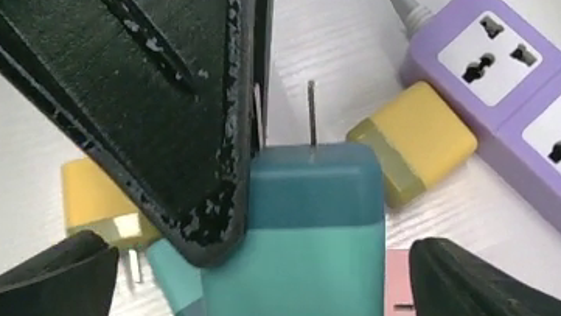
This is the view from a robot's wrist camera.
Operator: Scanning this photo from bottom to top, which of the teal plug located at (297, 293) or the yellow plug located at (418, 137) do you reach last?
Robot: The yellow plug.
Operator: Using top-left origin pixel coordinates, which of the teal plug located at (297, 293) or the yellow plug located at (418, 137) has the minimum vertical coordinate?
Robot: The yellow plug.
Operator: Would moving the gripper leftward in the image take it from the teal plug located at (297, 293) toward the yellow plug located at (418, 137)?
Robot: No.
Operator: If the yellow plug located at (418, 137) and the teal plug located at (297, 293) traded places in a tray, with the yellow plug located at (418, 137) moving to where the teal plug located at (297, 293) is, which way in the image would the yellow plug located at (418, 137) move, right or left?
Robot: Left.
